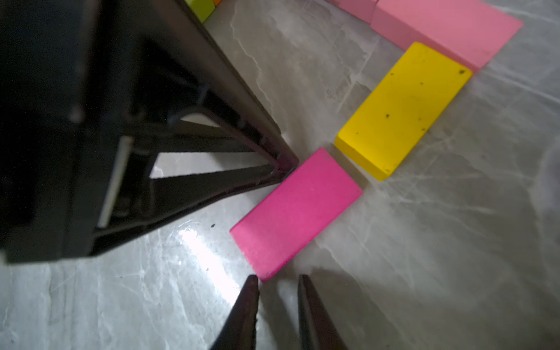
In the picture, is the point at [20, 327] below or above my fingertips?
below
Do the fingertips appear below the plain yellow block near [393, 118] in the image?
yes
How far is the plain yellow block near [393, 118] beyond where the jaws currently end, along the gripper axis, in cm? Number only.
3.1
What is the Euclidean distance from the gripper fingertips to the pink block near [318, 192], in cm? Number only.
4.7
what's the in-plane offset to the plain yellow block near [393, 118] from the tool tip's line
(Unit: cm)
5.3 right and 6.9 up
